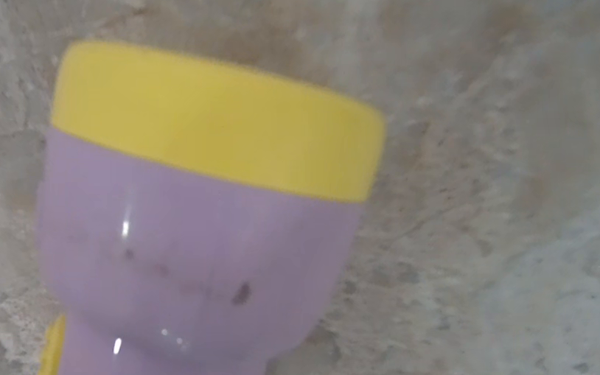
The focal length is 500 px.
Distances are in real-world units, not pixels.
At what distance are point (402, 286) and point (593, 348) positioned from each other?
0.036 m

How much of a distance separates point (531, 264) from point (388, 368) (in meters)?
0.031

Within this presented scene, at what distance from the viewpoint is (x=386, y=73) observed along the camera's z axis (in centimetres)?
10.6

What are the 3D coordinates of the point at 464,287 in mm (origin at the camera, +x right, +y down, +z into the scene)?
(30, 19, 110)

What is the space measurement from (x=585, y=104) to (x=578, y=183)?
1.3 centimetres

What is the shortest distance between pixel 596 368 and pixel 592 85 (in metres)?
0.049

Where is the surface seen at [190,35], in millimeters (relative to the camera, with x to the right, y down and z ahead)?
(-22, -28, 102)

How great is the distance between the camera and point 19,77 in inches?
3.88

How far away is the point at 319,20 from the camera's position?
10.5cm

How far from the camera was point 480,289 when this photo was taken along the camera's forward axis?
11.0 centimetres

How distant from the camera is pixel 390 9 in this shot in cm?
10.6

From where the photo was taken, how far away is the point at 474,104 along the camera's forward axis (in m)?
0.108

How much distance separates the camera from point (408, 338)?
0.360 ft

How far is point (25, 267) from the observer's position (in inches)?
3.95

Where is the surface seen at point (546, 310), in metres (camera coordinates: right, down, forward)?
(0.044, 0.023, 0.112)

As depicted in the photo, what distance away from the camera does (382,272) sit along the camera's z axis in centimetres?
10.9
